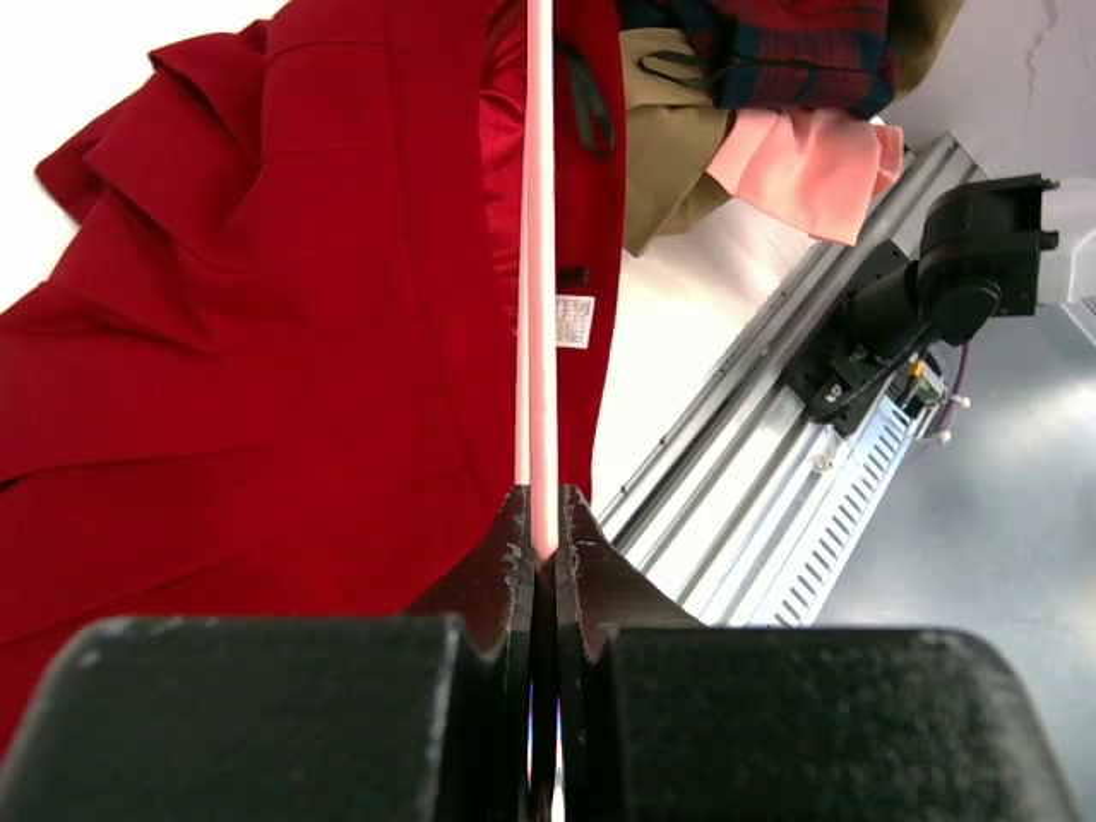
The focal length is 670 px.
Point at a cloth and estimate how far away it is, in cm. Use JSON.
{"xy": [805, 166], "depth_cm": 40.0}
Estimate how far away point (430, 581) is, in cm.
32.0
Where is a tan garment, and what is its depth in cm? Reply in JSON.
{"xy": [675, 124], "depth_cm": 36.4}
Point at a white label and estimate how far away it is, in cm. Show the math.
Pixel: (572, 309)
Endpoints: (576, 297), (576, 348)
Apparent span = 348 - 297 = 51 px
Physical span: about 2.9 cm
Distance = focal length * physical span / apparent span = 670 * 2.9 / 51 = 38.1 cm
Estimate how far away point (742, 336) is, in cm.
49.9
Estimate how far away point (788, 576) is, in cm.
43.8
